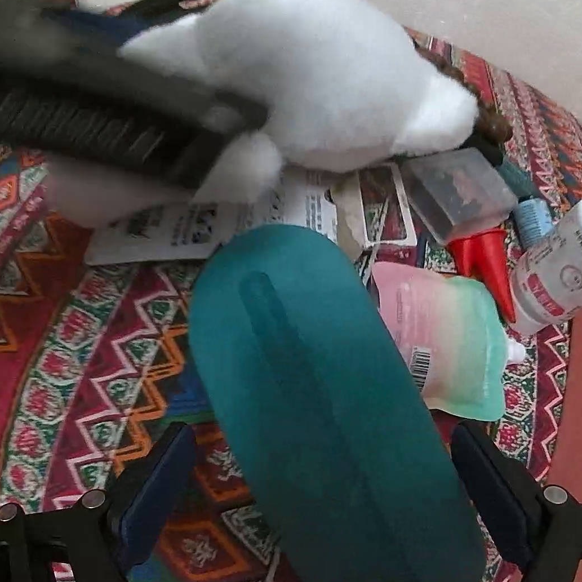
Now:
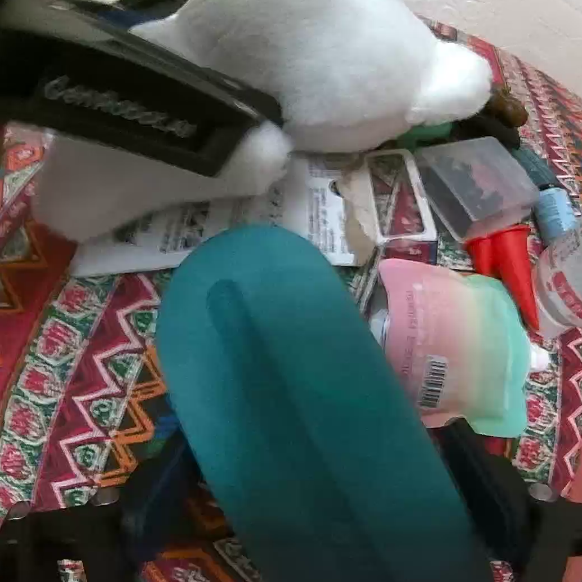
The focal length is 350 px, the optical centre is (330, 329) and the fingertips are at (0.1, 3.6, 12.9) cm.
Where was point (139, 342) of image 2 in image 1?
[156, 328]
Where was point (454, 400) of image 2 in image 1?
[438, 386]
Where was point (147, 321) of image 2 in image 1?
[164, 310]
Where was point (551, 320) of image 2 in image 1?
[527, 316]
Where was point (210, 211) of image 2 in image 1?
[218, 211]
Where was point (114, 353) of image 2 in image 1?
[132, 338]
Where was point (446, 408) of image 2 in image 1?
[430, 393]
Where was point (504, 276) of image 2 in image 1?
[483, 275]
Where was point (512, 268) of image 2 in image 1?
[490, 267]
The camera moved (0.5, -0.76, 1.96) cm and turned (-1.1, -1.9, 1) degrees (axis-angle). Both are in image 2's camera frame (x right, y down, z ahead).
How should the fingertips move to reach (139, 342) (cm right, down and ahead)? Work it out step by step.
In image 1: (156, 328)
Lens distortion: too large to triangulate
Depth ≈ 13.8 cm
Right of the camera ≈ -8.4 cm
Down from the camera ≈ 0.6 cm
From the fingertips = (right, down, depth) - fingertips = (-8.4, 0.6, 13.8) - (0.1, 3.6, 12.9) = (-8.5, -3.0, 0.9) cm
Would closing now pinch that exact spot? no
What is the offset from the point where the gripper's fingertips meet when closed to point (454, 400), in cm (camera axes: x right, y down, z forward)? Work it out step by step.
In image 1: (438, 386)
Lens distortion: too large to triangulate
Depth ≈ 13.6 cm
Right of the camera ≈ 5.1 cm
Down from the camera ≈ 2.9 cm
From the fingertips = (right, down, depth) - fingertips = (5.1, 2.9, 13.6) - (0.1, 3.6, 12.9) = (5.0, -0.7, 0.7) cm
Would closing now pinch that exact spot? no
